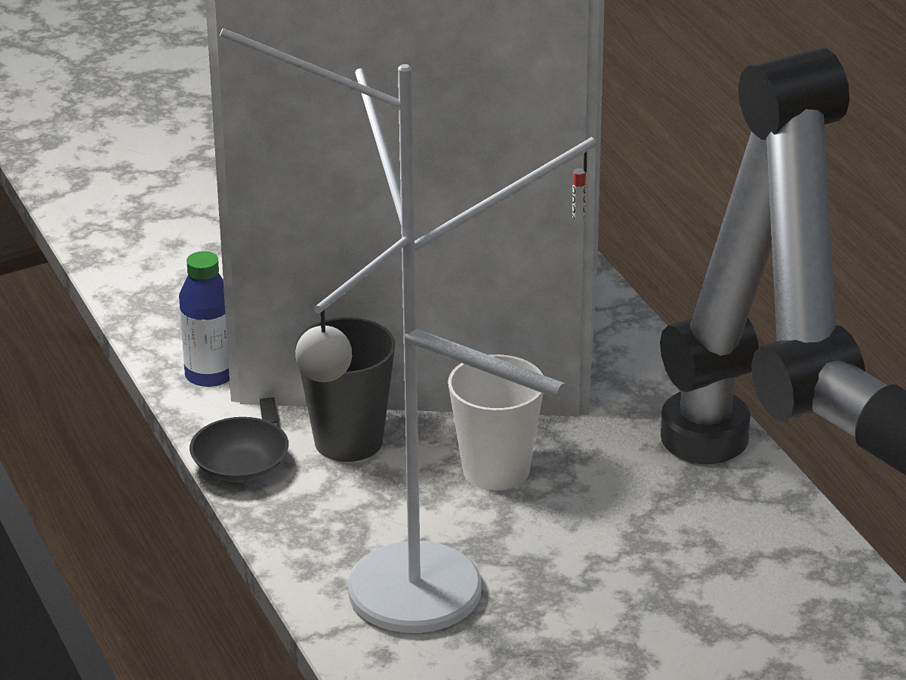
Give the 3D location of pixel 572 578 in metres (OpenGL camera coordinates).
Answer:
(0.105, -0.209, -2.441)

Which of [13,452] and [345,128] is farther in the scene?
[13,452]

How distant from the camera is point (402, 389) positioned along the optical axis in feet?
8.66

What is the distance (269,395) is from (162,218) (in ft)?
1.20

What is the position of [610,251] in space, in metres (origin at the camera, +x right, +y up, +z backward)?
(0.256, 0.144, -4.532)

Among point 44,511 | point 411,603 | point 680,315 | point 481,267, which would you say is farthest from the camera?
point 680,315

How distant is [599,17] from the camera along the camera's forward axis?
246.1 cm

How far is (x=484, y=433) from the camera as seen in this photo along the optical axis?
250.1 centimetres

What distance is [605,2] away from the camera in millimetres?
5257

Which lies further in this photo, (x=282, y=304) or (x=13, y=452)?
(x=13, y=452)

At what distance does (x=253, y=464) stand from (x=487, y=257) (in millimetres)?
290

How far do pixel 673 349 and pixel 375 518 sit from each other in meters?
0.31

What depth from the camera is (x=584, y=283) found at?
8.400 feet

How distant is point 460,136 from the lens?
2.48 meters

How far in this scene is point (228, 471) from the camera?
2567 mm

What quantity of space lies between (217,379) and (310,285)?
16.7 cm

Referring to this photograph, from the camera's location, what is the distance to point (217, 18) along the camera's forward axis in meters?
2.43
